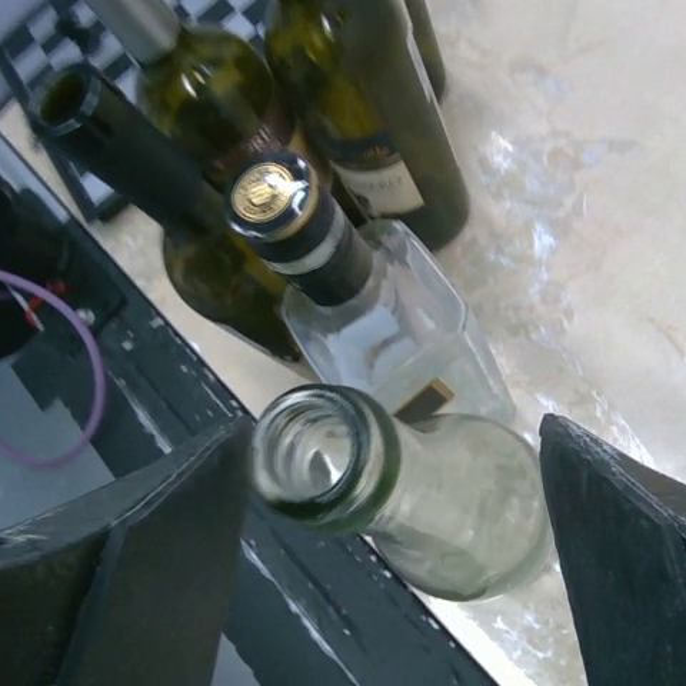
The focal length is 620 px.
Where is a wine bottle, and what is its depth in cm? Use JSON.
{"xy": [345, 57], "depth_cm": 29.3}
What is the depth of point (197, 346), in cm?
50.5
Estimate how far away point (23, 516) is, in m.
0.49
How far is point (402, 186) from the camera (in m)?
0.38
